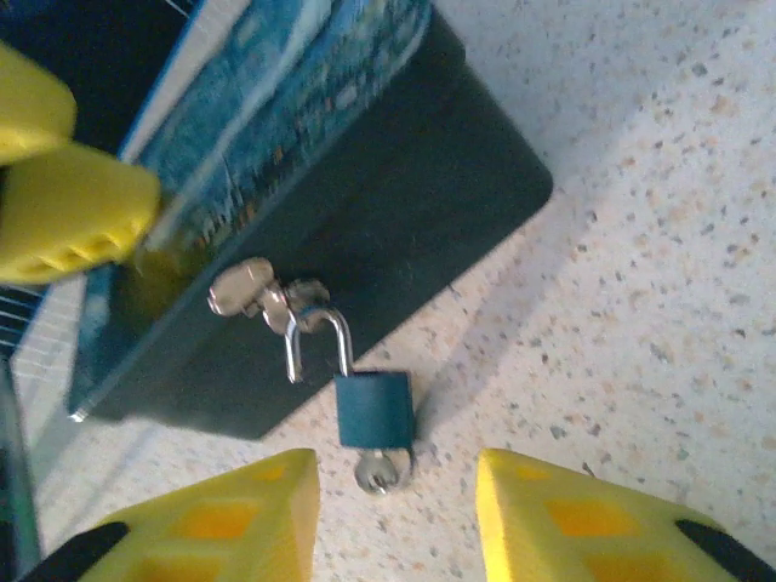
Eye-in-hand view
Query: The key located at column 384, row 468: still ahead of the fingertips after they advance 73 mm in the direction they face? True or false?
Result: false
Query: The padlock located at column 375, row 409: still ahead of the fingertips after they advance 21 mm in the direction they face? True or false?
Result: true
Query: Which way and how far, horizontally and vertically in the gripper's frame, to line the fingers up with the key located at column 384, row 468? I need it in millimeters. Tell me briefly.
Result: Move 3 mm to the left and 46 mm down.
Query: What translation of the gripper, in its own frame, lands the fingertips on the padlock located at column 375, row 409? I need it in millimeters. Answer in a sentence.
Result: It's 6 mm to the left, 20 mm down and 43 mm forward.
